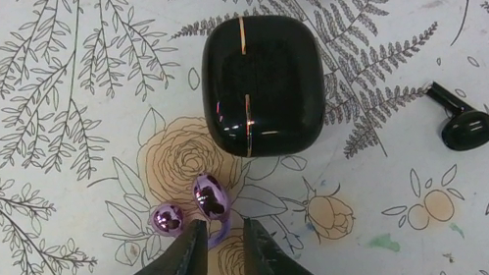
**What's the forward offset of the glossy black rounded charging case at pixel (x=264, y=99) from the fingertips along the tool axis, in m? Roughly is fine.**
About 0.03 m.

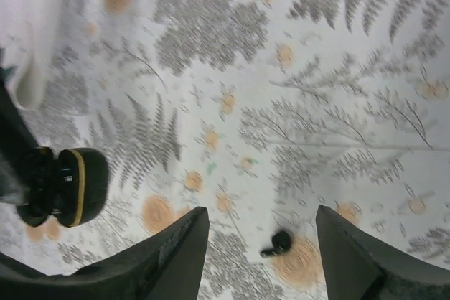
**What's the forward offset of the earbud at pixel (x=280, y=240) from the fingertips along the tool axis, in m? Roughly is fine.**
About 0.04 m.

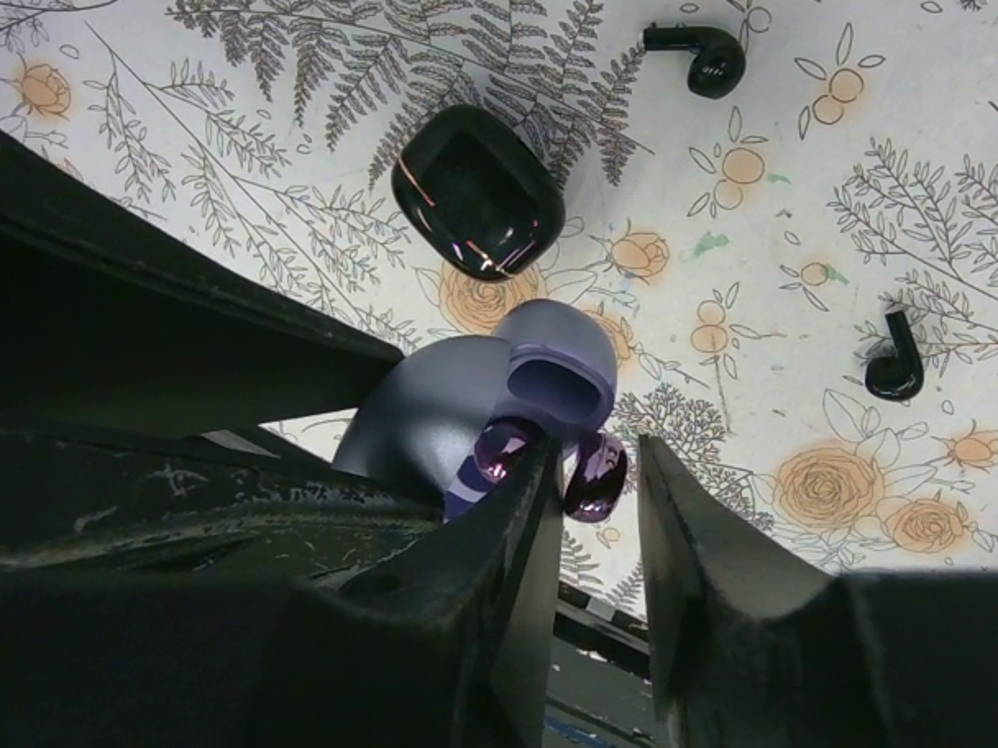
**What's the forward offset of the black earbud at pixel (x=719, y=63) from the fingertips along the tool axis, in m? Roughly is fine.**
About 0.11 m.

